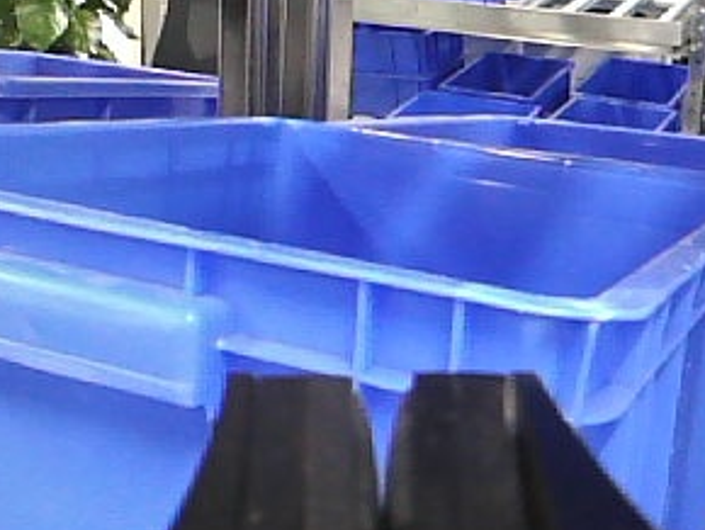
(1) Looking at this photo, is the spot at x=467, y=358 or the spot at x=570, y=249 farther from where the picture was taken? Answer in a sentence.
Solution: The spot at x=570, y=249 is the farther one.
(2) At what distance from the camera does the spot at x=528, y=358 appear? [millimetres] Tell me briefly.
Solution: Maybe 309 mm.
(3) How far off is the spot at x=142, y=285 from whoever took this picture? [millimetres] Tell me briefly.
Solution: Depth: 341 mm.
(4) What's the as-the-crow-flies distance from the spot at x=489, y=300 to the spot at x=142, y=285? [millimetres] Answer in a sentence.
Solution: The distance is about 101 mm.
(5) The spot at x=419, y=395 further away than the spot at x=120, y=232?
Solution: No.
(6) How far is the spot at x=489, y=300 from where the picture was taken? [millimetres] Answer in a sentence.
Solution: The depth is 303 mm.
